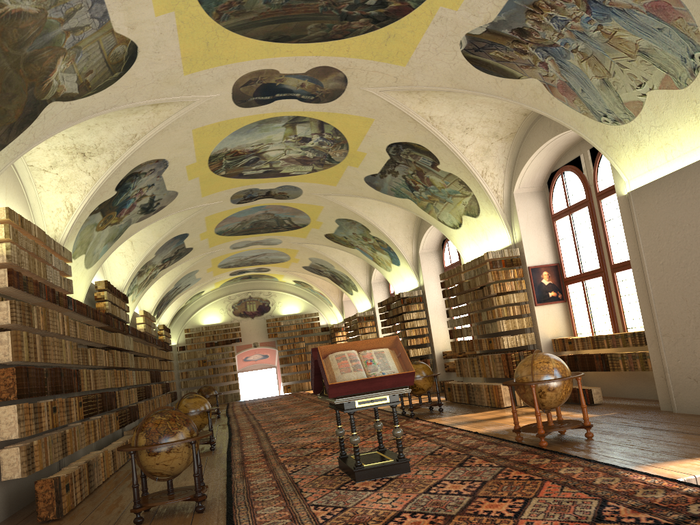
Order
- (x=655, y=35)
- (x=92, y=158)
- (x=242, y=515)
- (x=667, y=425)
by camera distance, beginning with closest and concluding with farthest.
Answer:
(x=242, y=515)
(x=655, y=35)
(x=667, y=425)
(x=92, y=158)

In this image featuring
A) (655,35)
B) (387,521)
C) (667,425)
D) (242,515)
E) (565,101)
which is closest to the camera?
(387,521)

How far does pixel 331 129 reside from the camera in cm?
1517

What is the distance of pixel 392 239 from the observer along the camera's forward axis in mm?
22687

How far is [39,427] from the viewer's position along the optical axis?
31.6 ft

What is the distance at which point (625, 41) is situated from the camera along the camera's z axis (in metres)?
9.21

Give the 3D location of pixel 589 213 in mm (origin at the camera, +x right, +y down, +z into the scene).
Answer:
(5453, -1388, 13794)

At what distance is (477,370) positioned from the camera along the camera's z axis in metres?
16.6

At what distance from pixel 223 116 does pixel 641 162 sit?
27.9ft

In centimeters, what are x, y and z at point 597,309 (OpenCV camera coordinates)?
(572, 80, 1399)

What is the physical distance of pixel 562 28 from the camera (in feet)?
31.6

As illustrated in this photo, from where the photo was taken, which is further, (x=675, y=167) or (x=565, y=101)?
(x=565, y=101)

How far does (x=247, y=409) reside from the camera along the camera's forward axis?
90.1 ft

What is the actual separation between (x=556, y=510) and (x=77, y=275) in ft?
42.8

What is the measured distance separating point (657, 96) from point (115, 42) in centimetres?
838

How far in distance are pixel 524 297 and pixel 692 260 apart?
5448 millimetres

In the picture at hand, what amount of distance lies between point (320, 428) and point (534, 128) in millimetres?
9114

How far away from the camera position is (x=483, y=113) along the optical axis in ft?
45.3

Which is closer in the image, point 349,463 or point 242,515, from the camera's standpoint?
point 242,515

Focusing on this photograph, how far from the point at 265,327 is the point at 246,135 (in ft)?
83.2

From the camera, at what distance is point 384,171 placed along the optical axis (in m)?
17.4

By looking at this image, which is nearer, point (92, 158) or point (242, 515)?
point (242, 515)

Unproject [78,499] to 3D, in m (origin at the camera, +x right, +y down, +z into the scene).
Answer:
(-4.42, 3.67, 9.89)
